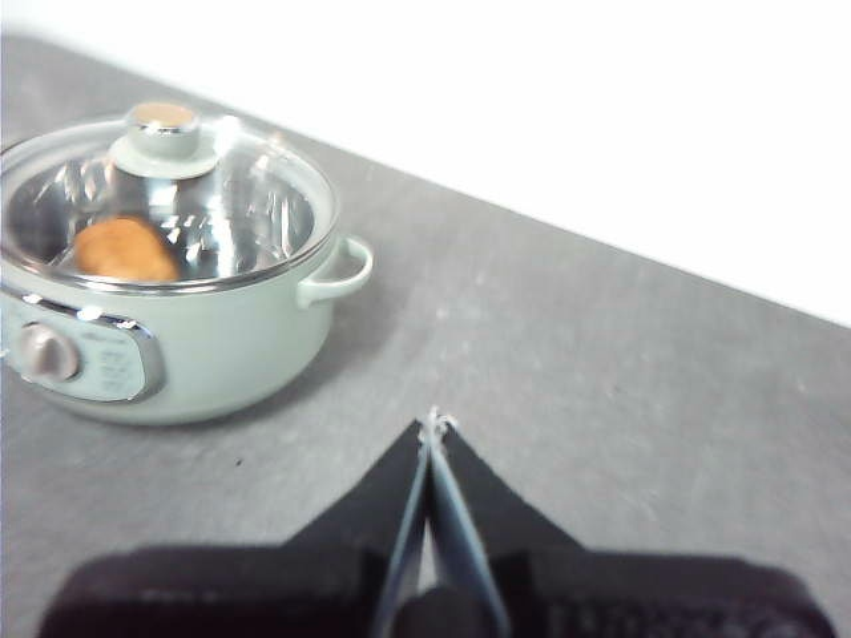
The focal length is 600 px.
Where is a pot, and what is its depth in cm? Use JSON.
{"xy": [172, 331], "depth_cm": 36.7}
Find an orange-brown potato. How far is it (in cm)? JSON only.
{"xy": [124, 249], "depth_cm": 42.2}
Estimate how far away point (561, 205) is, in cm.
76.9
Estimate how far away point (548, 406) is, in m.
0.528
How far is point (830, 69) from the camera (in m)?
0.593
